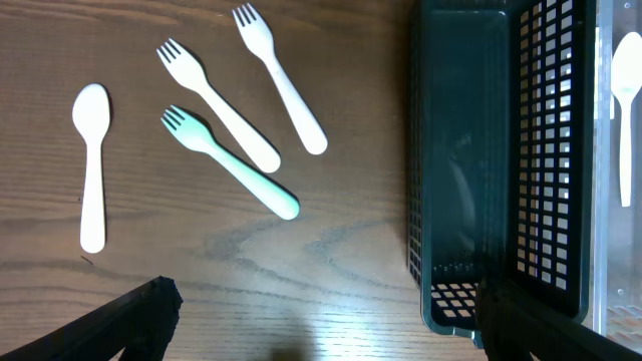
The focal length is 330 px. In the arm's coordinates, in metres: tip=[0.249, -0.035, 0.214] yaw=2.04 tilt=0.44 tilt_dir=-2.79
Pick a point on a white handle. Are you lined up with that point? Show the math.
White handle: at (257, 146)
Spot straight below the gripper: (310, 210)
Offset right in the picture ≈ -0.052 m
Offset up in the picture ≈ 0.062 m
Picture right, in the arm's axes = (cos(yaw), sin(yaw)) = (cos(2.04), sin(2.04)) = (-0.452, 0.892)
Picture up, in the arm's axes = (-sin(yaw), cos(yaw)) = (-0.892, -0.452)
Move = offset right × picture right + offset up × picture up = -0.052 × (-0.452, 0.892) + 0.062 × (-0.892, -0.452) = (-0.032, -0.074) m
New position = tip + move = (0.249, -0.035) + (-0.032, -0.074) = (0.217, -0.109) m
Length of the move = √((-0.032)² + (-0.074)²) = 0.081 m
Lined up (within 0.02 m)? 0.081 ≥ 0.02, so no
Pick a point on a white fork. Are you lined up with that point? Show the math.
White fork: at (184, 66)
Spot straight below the gripper: (310, 210)
Offset right in the picture ≈ -0.119 m
Offset up in the picture ≈ 0.137 m
Picture right, in the arm's axes = (cos(yaw), sin(yaw)) = (cos(2.04), sin(2.04)) = (-0.452, 0.892)
Picture up, in the arm's axes = (-sin(yaw), cos(yaw)) = (-0.892, -0.452)
Move = offset right × picture right + offset up × picture up = -0.119 × (-0.452, 0.892) + 0.137 × (-0.892, -0.452) = (-0.068, -0.168) m
New position = tip + move = (0.249, -0.035) + (-0.068, -0.168) = (0.181, -0.203) m
Length of the move = √((-0.068)² + (-0.168)²) = 0.181 m
Lined up (within 0.02 m)? 0.181 ≥ 0.02, so no
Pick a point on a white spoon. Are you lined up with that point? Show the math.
White spoon: at (90, 113)
Spot straight below the gripper: (310, 210)
Offset right in the picture ≈ -0.208 m
Offset up in the picture ≈ 0.092 m
Picture right, in the arm's axes = (cos(yaw), sin(yaw)) = (cos(2.04), sin(2.04)) = (-0.452, 0.892)
Picture up, in the arm's axes = (-sin(yaw), cos(yaw)) = (-0.892, -0.452)
Move = offset right × picture right + offset up × picture up = -0.208 × (-0.452, 0.892) + 0.092 × (-0.892, -0.452) = (0.012, -0.227) m
New position = tip + move = (0.249, -0.035) + (0.012, -0.227) = (0.261, -0.262) m
Length of the move = √(0.012² + (-0.227)²) = 0.227 m
Lined up (within 0.02 m)? 0.227 ≥ 0.02, so no
